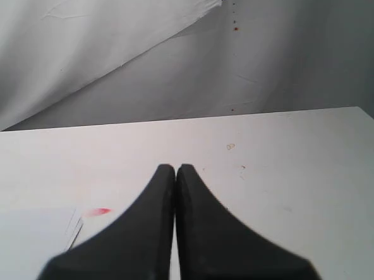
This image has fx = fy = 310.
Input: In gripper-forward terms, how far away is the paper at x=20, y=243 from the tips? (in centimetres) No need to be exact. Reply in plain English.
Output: Around 21 cm forward.
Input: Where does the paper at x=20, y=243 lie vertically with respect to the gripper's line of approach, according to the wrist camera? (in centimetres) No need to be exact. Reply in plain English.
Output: Looks like 21 cm down.
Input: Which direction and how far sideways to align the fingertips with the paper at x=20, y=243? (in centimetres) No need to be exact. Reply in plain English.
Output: For the paper at x=20, y=243: 19 cm left.
